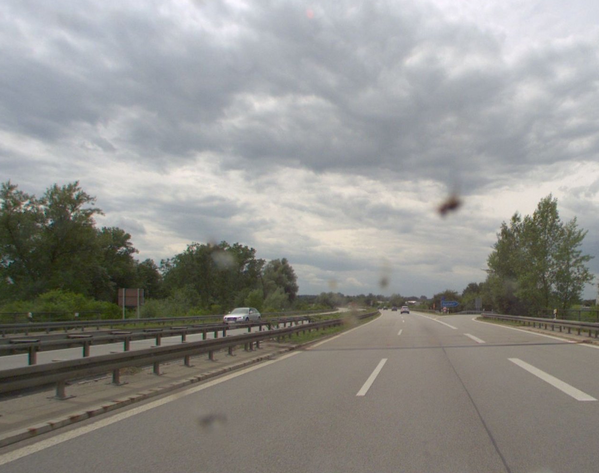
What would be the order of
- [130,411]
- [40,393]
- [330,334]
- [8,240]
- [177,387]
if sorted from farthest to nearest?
[8,240], [330,334], [177,387], [40,393], [130,411]

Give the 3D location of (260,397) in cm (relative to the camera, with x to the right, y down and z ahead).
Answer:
(-64, 288, 845)

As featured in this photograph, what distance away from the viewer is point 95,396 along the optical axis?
346 inches

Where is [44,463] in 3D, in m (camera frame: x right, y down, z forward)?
(-2.59, 2.39, 5.41)

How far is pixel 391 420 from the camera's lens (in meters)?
5.91

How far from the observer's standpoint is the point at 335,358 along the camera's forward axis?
47.7ft

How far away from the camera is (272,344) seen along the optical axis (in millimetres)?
19281

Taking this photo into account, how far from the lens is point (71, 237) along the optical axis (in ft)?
231

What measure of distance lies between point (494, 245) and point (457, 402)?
1645 inches

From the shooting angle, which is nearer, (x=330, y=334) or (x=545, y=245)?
(x=330, y=334)

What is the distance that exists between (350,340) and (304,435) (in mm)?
17600

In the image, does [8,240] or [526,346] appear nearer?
[526,346]

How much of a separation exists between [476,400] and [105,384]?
708cm

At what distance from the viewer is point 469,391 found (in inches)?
297

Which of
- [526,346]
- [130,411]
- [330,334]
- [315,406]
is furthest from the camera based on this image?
[330,334]

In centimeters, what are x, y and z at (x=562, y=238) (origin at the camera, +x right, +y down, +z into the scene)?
(2186, -20, 3448)

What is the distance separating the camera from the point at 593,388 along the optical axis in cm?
690

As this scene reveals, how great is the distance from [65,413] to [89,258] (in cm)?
6707

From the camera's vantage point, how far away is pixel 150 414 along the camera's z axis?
25.1 ft

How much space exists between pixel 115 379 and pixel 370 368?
5581mm

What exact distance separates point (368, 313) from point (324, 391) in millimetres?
55057

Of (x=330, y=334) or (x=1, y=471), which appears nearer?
(x=1, y=471)

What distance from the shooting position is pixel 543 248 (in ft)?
125
